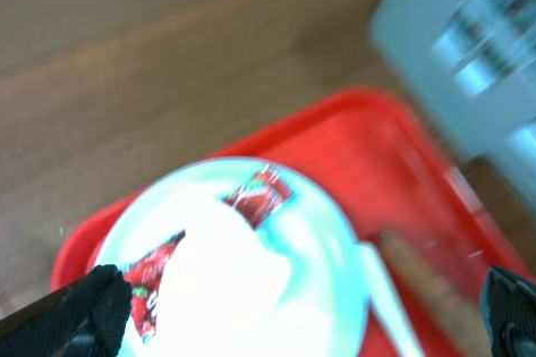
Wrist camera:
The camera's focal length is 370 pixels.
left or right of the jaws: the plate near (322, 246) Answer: right
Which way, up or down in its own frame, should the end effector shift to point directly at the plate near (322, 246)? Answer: down
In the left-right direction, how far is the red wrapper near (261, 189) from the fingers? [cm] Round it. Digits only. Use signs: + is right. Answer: -3
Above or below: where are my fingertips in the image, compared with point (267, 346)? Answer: above
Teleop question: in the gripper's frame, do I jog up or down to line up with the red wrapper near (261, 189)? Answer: down
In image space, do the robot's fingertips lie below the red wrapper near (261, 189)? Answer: yes
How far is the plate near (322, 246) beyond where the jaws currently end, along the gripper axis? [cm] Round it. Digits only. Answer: 14
